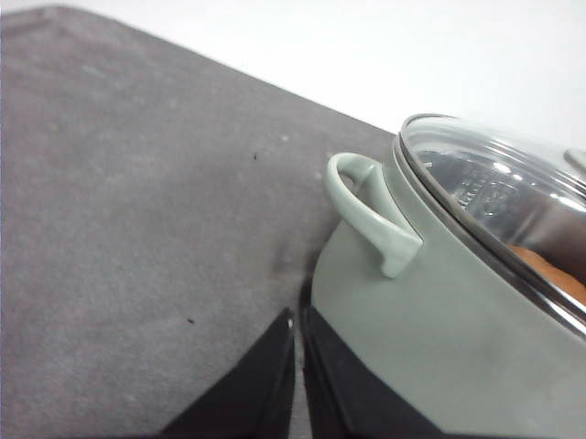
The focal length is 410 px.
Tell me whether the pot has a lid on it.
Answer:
Yes, the pot has a lid on it.
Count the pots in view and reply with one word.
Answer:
One
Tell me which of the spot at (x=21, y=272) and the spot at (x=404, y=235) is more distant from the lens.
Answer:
The spot at (x=21, y=272).
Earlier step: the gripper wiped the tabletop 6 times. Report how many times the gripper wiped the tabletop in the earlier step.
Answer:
6 times
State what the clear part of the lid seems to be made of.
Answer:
It seems to be made of clear glass.
